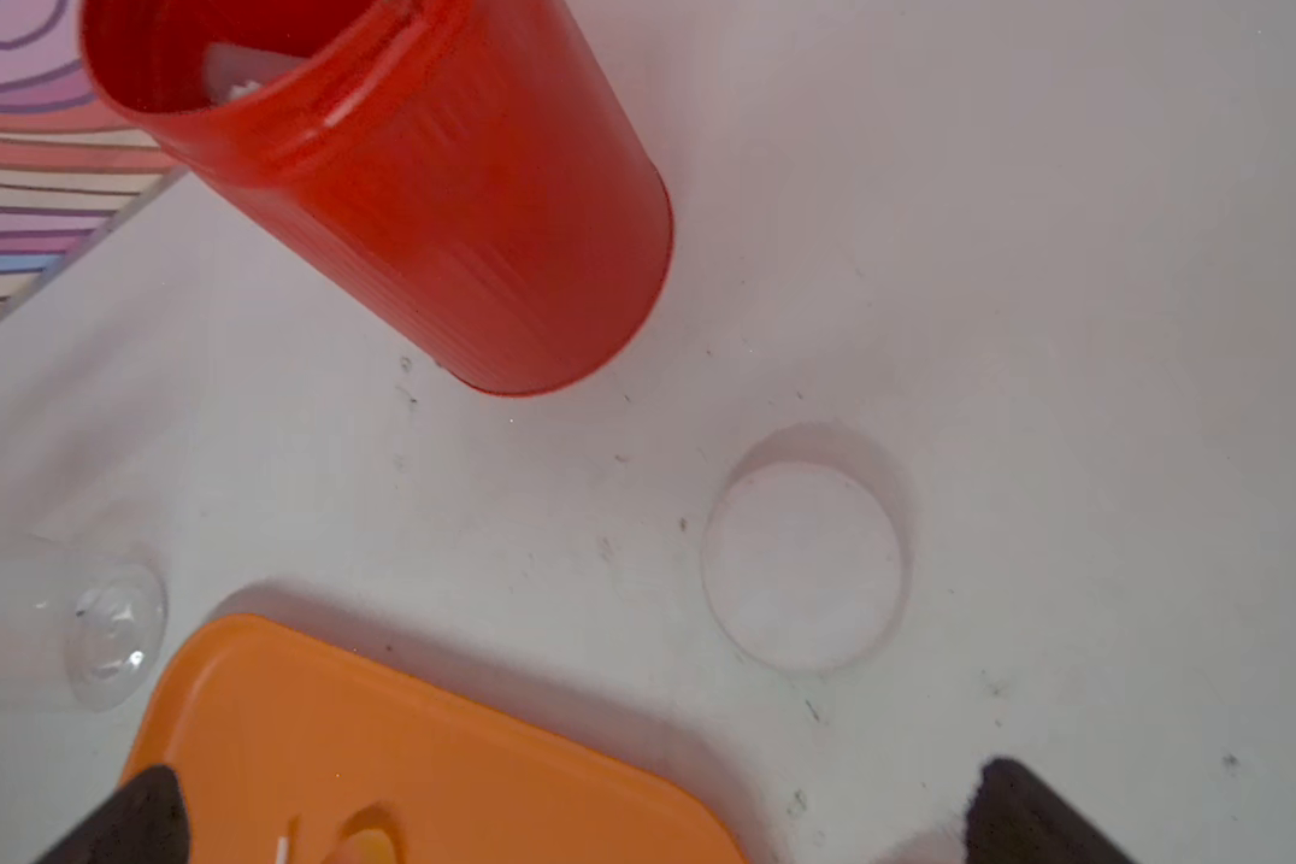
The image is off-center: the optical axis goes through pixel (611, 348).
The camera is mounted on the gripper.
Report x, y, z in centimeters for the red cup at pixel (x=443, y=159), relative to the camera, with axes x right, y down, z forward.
(-3.3, -4.1, 19.2)
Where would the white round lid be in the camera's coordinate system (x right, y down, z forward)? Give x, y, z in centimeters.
(6.1, 5.4, 22.3)
